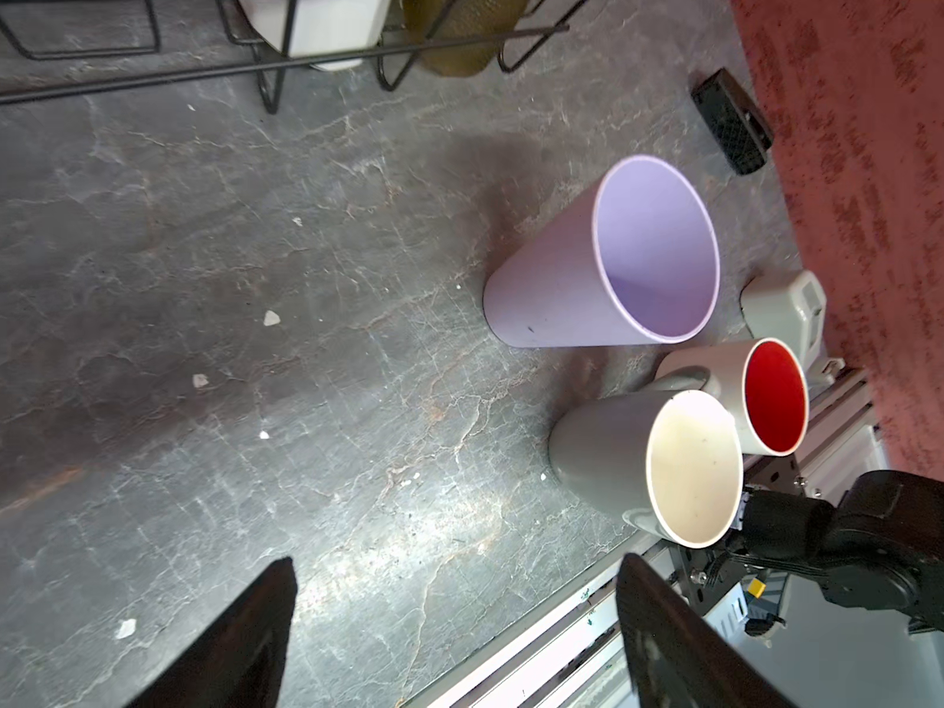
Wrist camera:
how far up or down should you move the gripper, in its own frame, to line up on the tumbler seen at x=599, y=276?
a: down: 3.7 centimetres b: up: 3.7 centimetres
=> b
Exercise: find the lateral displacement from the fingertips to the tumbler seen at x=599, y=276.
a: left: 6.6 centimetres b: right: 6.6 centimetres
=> b
